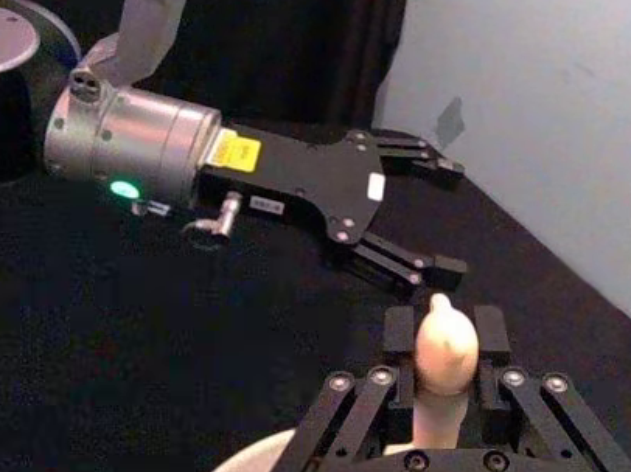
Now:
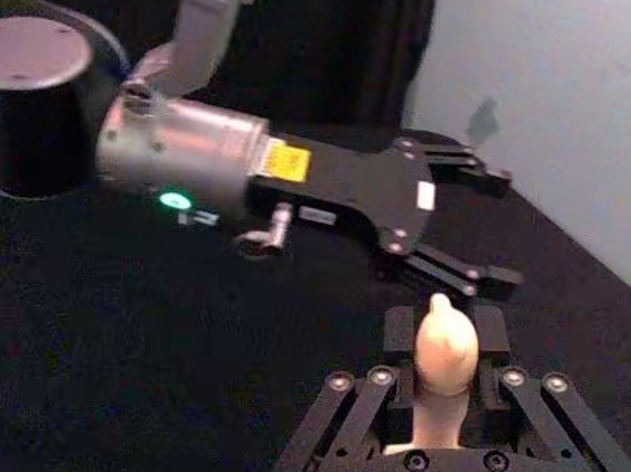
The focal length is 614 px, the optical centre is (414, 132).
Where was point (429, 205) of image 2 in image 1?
[379, 196]
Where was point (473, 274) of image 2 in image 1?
[419, 263]
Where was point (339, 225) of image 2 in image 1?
[288, 215]
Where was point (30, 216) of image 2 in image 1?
out of view
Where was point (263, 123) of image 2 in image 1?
[214, 113]
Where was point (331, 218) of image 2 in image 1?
[280, 207]
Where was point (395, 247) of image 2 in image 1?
[342, 236]
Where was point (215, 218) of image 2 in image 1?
[167, 208]
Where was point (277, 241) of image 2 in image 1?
[224, 229]
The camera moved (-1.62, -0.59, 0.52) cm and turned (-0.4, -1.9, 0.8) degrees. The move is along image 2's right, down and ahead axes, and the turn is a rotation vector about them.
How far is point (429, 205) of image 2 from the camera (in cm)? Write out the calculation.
Match in image 1: (379, 196)
Lens distortion: small
Corrected for the turn = (379, 196) rotated by (0.4, 1.9, -0.8) degrees = (400, 192)
Disparity in x = 400 - 429 = -29 px
Pixels from centre = 400 - 414 = -14 px
Depth = (focal length * move right - pixels from centre * move ahead) / disparity = (614 * (-1.62) - (-14) * 0.52) / (-29) = (-994.68 - (-7.28)) / (-29) = -987.4 / (-29) = 34.0 cm
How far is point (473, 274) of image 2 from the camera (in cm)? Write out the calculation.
Match in image 1: (419, 263)
Lens distortion: small
Corrected for the turn = (419, 263) rotated by (0.4, 1.9, -0.8) degrees = (441, 258)
Disparity in x = 441 - 473 = -32 px
Pixels from centre = 441 - 414 = 27 px
Depth = (focal length * move right - pixels from centre * move ahead) / disparity = (614 * (-1.62) - 27 * 0.52) / (-32) = (-994.68 - 14.04) / (-32) = -1008.72 / (-32) = 31.5 cm
